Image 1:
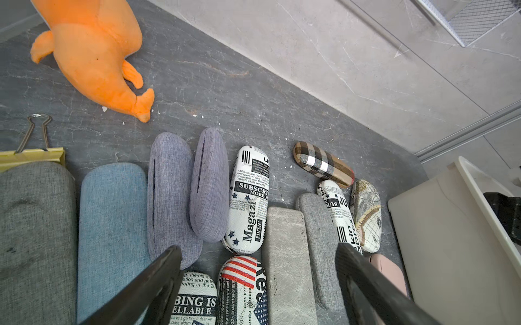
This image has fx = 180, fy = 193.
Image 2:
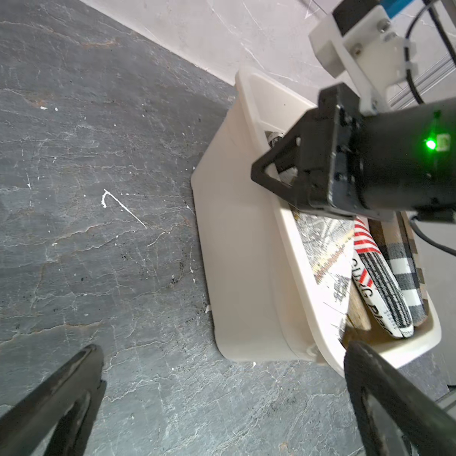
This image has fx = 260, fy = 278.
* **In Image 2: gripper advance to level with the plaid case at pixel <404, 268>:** 17.4 cm.
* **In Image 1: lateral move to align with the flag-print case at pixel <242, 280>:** Left: 2.0 cm.
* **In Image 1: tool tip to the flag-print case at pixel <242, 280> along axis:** 6.5 cm.
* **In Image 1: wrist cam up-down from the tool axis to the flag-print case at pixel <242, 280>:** Down: 13.0 cm.
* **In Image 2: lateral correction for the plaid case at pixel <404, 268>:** Right: 20.5 cm.
